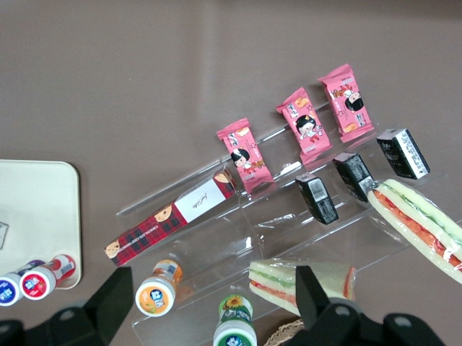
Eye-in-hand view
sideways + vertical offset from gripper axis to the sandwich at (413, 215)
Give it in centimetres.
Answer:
23.2cm right, 2.4cm down
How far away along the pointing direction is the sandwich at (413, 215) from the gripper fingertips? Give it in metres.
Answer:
0.189m
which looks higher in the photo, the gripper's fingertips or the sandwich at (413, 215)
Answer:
the sandwich at (413, 215)
